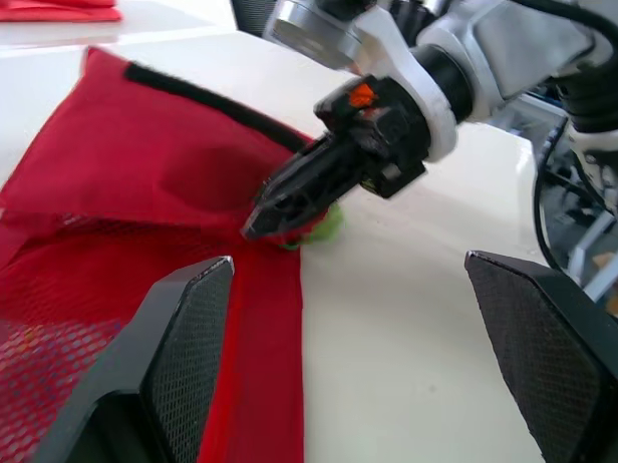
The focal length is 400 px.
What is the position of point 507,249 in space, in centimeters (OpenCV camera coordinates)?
(17.1, 1.5, 33.7)

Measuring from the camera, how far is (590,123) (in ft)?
0.824

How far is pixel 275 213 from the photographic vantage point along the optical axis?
0.200 metres

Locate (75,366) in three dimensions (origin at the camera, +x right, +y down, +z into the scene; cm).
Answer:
(-9.3, 5.4, 15.8)

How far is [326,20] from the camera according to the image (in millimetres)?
178

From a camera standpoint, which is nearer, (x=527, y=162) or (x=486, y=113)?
(x=486, y=113)

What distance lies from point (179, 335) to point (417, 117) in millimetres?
166

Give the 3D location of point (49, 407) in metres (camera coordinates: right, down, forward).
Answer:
(-0.095, 0.065, 0.145)

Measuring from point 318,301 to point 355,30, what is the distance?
145 millimetres

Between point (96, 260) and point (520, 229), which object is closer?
point (96, 260)

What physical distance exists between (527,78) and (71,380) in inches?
10.14

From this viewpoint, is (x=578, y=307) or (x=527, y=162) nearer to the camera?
(x=578, y=307)

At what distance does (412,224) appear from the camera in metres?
0.327

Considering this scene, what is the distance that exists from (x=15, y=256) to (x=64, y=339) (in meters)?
0.059

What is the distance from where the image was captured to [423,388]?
204mm

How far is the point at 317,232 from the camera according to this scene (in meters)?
0.269

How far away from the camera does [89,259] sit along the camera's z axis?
0.653ft

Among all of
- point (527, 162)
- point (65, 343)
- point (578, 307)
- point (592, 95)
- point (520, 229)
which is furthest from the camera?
point (527, 162)

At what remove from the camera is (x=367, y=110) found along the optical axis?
0.642ft

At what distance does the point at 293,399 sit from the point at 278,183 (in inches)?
4.14

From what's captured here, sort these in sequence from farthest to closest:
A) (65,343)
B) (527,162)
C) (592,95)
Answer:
1. (527,162)
2. (592,95)
3. (65,343)

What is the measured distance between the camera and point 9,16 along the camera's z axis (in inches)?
19.04
